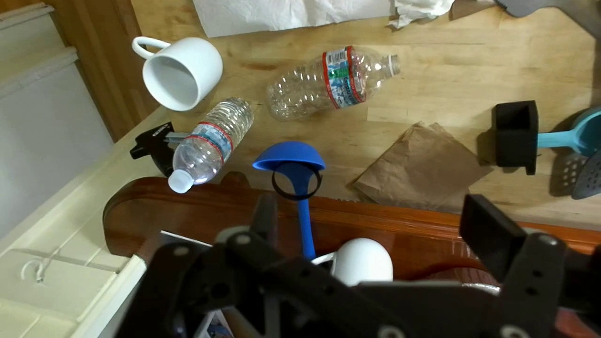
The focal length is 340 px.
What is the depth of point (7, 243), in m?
0.667
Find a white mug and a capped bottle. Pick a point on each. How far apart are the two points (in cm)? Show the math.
White mug: pixel (366, 263), depth ≈ 43.0 cm
Capped bottle: pixel (211, 140), depth ≈ 46.8 cm
Gap across the image ≈ 25.8 cm
Depth gap = 46.8 - 43.0 = 3.8 cm
Straight-line distance = sqrt(gap across the image^2 + depth gap^2) = sqrt(25.8^2 + 3.8^2) = 26.1 cm
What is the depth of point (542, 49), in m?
0.422
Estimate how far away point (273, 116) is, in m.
0.574
